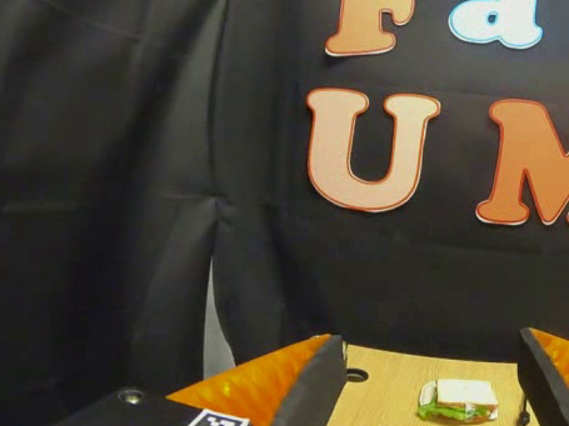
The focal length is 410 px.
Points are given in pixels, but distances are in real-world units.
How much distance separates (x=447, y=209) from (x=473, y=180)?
0.267 feet

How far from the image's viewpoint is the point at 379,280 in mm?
806

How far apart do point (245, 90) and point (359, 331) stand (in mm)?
638

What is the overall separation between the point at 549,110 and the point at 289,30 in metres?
0.575

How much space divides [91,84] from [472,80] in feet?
2.247

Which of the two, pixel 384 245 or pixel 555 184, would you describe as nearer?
pixel 555 184

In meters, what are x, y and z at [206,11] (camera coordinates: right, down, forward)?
(-0.198, -0.457, 0.748)

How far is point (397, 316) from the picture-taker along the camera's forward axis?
811 millimetres

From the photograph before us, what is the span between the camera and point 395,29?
68.6cm

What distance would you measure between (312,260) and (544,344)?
74.2cm

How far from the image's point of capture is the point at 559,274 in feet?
2.164

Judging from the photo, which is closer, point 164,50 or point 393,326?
point 164,50

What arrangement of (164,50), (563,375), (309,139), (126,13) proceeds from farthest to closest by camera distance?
1. (309,139)
2. (164,50)
3. (126,13)
4. (563,375)

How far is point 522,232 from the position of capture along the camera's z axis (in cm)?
67.2

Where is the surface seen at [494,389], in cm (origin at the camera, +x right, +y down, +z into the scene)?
(32.9, 38.2, 58.9)

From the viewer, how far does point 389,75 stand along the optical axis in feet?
2.321

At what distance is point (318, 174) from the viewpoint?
0.804m

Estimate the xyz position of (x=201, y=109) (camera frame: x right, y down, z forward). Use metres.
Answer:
(-0.183, -0.232, 0.808)

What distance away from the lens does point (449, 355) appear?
788mm

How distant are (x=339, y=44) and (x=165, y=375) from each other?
0.913 metres

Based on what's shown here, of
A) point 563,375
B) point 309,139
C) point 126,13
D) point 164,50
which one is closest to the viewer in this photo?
point 563,375

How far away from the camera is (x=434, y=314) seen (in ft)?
2.550

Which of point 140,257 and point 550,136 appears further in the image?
point 140,257
